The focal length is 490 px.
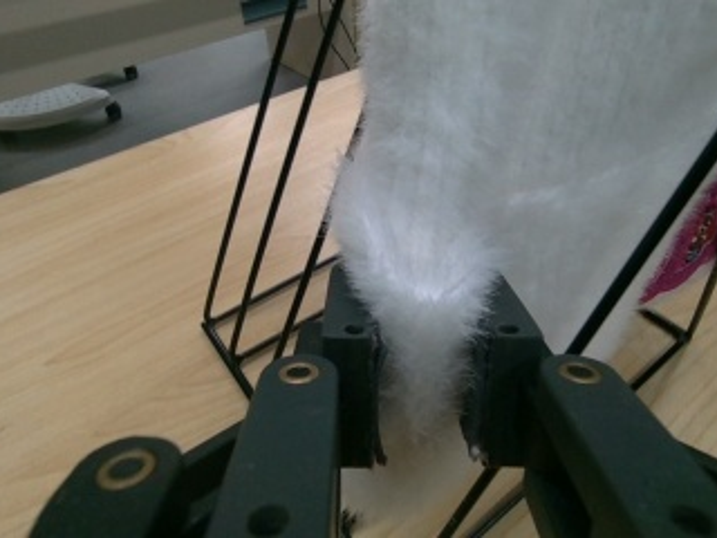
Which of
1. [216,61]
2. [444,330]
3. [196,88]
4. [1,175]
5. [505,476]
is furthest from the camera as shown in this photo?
[216,61]

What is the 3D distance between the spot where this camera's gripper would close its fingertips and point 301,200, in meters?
0.23

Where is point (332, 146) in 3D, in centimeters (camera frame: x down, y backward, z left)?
(-9.7, -38.5, 2.0)

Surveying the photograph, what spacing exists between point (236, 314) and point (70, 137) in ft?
5.44

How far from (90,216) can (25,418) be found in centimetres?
15.3

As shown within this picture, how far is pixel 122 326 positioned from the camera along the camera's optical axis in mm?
261

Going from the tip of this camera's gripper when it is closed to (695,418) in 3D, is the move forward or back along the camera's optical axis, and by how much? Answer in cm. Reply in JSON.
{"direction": "forward", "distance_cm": 9.9}

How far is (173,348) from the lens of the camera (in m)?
0.25

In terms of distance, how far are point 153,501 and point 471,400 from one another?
0.177 feet

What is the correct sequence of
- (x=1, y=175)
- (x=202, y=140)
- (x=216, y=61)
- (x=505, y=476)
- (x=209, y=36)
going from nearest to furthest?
(x=505, y=476)
(x=202, y=140)
(x=209, y=36)
(x=1, y=175)
(x=216, y=61)

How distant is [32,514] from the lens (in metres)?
0.19

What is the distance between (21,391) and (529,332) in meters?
0.25

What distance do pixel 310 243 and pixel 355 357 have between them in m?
0.23

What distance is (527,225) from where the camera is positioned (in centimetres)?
9.8

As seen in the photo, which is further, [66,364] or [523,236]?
[66,364]

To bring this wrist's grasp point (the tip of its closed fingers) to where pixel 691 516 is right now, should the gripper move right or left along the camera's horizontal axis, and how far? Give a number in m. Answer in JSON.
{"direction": "right", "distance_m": 0.020}

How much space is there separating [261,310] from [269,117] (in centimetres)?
22.4

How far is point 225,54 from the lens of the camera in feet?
6.72

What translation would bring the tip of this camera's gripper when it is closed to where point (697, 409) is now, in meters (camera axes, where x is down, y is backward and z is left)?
(0.055, -0.101, -0.142)

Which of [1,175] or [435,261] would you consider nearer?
[435,261]

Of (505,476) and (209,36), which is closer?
(505,476)

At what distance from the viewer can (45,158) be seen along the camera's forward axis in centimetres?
151.0

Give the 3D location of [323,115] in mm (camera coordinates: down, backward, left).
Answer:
(-134, -424, 30)

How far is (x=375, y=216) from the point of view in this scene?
8.8cm

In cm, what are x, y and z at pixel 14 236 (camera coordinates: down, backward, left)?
(-2.1, -31.9, 22.7)

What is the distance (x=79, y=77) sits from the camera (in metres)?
1.17

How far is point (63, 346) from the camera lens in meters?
0.25
